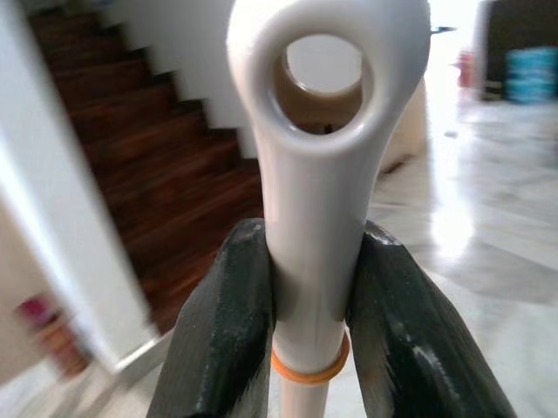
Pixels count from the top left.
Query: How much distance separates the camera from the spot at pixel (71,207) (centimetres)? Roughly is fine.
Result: Somewhere near 89 centimeters.
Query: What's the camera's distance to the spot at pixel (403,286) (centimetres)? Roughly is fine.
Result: Depth: 7 centimeters.
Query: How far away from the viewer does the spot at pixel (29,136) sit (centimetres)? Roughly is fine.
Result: Roughly 83 centimeters.
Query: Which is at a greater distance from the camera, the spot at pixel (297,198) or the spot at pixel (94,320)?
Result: That would be the spot at pixel (94,320).
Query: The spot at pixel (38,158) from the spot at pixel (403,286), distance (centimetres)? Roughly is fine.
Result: Straight line: 99 centimeters.
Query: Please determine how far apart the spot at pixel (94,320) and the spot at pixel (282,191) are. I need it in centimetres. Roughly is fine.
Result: It comes to 109 centimeters.
